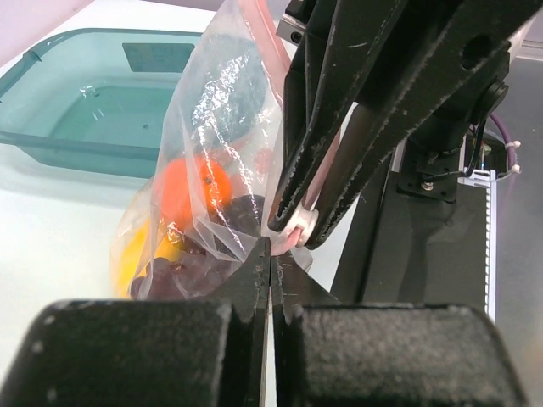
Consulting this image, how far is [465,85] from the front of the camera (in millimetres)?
360

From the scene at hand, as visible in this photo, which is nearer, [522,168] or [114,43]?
[522,168]

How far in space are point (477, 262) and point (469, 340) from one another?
15.36 inches

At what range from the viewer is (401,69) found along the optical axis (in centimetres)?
9.9

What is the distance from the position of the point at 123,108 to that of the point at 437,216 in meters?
0.492

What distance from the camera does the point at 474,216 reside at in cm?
39.3

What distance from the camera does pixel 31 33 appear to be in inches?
26.63

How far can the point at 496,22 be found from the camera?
0.084 meters

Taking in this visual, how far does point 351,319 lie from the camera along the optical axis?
0.034 m

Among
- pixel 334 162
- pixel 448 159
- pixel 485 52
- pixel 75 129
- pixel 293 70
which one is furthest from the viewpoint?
pixel 75 129

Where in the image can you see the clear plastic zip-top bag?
[212,110]

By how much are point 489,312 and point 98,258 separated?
42.6cm

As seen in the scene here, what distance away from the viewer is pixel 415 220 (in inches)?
15.55

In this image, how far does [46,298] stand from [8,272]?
0.065m

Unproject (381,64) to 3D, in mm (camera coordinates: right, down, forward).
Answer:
(35, -46, 108)

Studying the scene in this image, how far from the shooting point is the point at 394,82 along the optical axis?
0.102 m

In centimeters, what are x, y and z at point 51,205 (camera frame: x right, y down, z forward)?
(-29.2, 0.4, 43.1)

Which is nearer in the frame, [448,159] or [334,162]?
[334,162]
